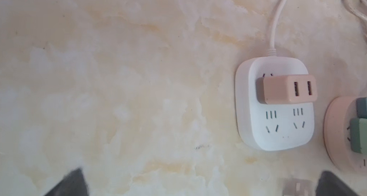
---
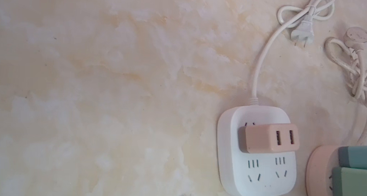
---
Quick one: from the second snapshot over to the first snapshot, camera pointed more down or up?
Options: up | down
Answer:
down
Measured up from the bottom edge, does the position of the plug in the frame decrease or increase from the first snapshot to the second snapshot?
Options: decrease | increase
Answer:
decrease
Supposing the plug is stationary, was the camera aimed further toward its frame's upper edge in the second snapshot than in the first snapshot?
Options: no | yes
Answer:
yes
